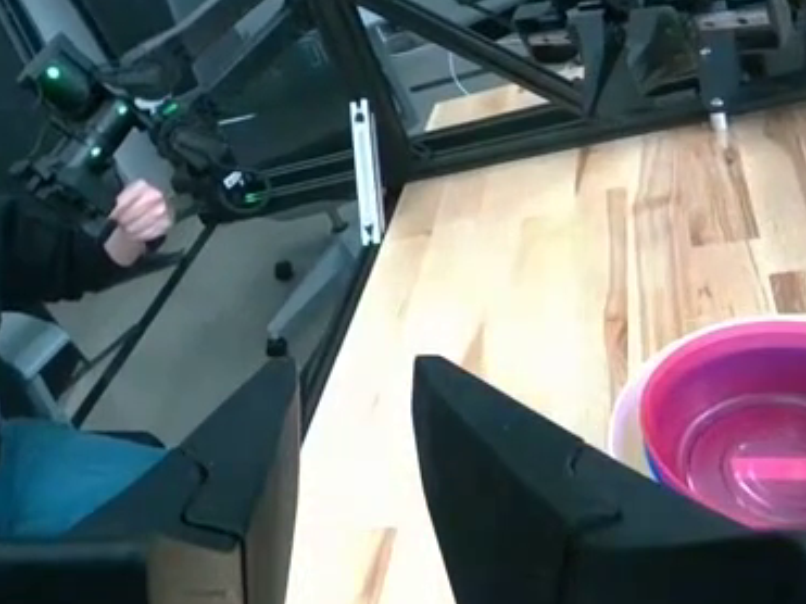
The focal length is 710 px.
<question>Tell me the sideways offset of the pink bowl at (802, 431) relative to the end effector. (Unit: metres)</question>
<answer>right by 0.237</answer>
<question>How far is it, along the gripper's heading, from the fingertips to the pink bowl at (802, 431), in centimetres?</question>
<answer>19.9</answer>
